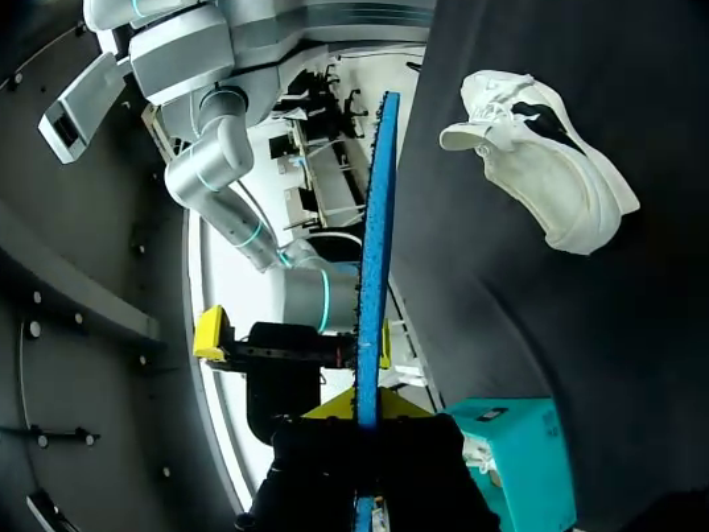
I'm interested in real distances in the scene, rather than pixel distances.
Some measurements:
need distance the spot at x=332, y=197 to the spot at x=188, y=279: 2.30 m.
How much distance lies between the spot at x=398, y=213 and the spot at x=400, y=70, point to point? 1.79 m.
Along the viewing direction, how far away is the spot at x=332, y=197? 4.01 m.
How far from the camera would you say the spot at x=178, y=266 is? 3.10 m.
